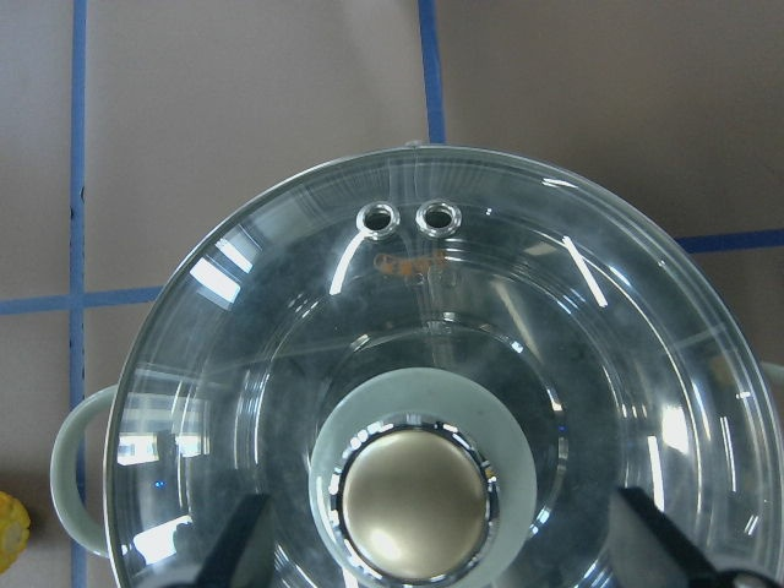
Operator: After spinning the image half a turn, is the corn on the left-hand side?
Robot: No.
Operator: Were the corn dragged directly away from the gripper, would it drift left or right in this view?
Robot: Left.
